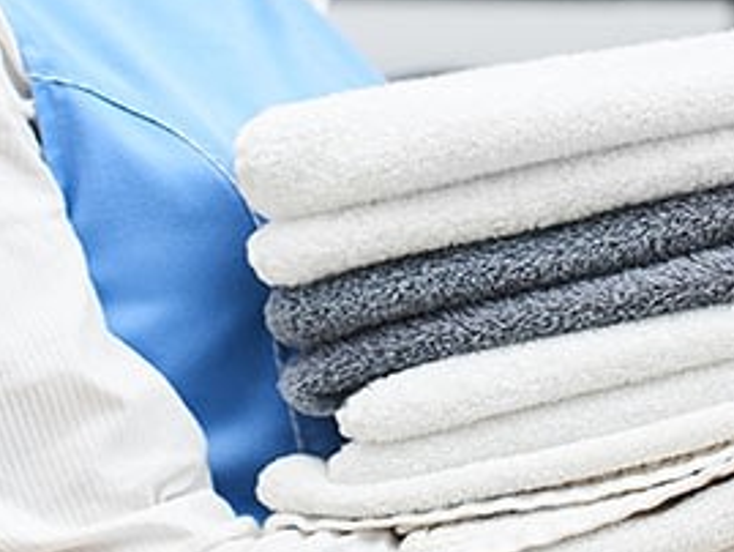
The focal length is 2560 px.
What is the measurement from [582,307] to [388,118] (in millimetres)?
101

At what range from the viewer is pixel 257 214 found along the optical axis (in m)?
1.05

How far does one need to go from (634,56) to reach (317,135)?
12cm

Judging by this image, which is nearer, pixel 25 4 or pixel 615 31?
pixel 25 4

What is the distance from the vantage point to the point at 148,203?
102cm

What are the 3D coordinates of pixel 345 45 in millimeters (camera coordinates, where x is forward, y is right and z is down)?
(1257, -11, -113)

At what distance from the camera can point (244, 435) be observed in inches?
41.7

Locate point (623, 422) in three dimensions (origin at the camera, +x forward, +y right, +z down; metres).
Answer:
(0.94, 0.09, 0.05)

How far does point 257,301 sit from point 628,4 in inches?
63.7

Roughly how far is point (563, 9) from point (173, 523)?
1.70 metres

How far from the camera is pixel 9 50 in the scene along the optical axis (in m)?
1.01

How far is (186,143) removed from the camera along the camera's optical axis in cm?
105

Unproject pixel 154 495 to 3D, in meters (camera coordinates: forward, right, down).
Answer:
(0.96, -0.08, 0.08)

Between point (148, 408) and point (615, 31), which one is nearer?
point (148, 408)

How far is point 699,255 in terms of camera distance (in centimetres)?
94

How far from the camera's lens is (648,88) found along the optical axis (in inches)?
36.1

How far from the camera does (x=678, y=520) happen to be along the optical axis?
2.96 feet

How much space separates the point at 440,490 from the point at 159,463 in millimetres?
106

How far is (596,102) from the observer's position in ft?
3.01

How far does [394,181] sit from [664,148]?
10 centimetres
